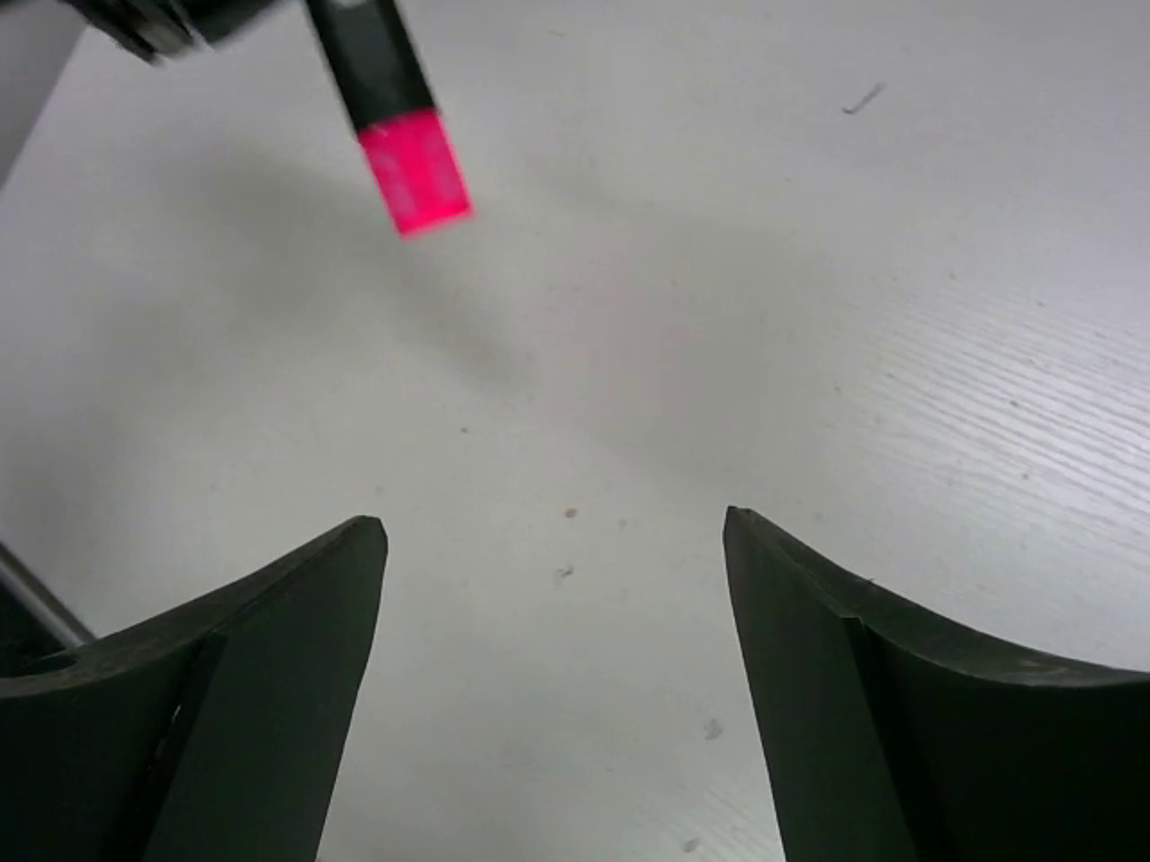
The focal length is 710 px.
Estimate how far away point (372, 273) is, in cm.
38.6
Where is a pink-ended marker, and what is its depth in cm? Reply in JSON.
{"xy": [372, 61], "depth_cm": 20.1}
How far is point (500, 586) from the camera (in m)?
0.327
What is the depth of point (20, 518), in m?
0.453
